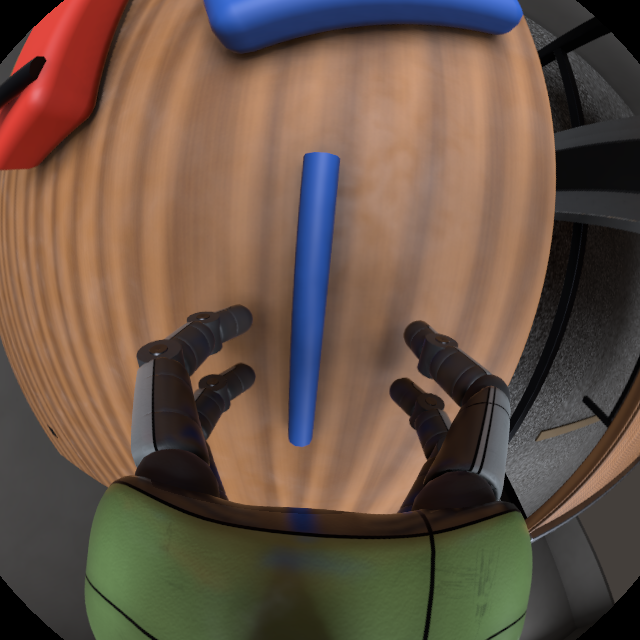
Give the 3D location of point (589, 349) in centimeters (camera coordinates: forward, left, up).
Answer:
(104.5, -203.0, -22.2)

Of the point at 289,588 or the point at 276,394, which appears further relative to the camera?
the point at 276,394

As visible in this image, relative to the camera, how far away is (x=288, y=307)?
157mm

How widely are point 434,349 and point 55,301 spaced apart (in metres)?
0.366

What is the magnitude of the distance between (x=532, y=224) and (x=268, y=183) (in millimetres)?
185

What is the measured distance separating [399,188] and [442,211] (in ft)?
0.100

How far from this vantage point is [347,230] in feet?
0.451

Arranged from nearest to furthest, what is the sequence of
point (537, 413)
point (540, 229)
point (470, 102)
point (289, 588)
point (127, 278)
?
point (289, 588) → point (470, 102) → point (540, 229) → point (127, 278) → point (537, 413)

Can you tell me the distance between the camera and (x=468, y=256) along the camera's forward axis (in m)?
0.137

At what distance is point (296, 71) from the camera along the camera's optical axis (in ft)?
0.322

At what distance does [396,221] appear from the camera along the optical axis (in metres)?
0.133

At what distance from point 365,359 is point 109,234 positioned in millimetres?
227

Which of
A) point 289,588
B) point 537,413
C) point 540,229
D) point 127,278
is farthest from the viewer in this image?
point 537,413

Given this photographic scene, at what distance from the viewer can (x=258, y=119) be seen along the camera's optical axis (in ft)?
0.370

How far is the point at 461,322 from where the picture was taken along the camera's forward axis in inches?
6.06

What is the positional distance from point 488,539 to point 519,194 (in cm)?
19.2

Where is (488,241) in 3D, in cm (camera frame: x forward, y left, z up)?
(13.2, -11.2, 5.2)

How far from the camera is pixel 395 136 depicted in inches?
4.47

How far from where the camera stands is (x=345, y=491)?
0.769 ft

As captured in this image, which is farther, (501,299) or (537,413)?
(537,413)

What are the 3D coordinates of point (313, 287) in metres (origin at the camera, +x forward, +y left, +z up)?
(0.131, 0.003, 0.017)

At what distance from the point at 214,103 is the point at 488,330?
0.250m

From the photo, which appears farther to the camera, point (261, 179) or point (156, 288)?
point (156, 288)
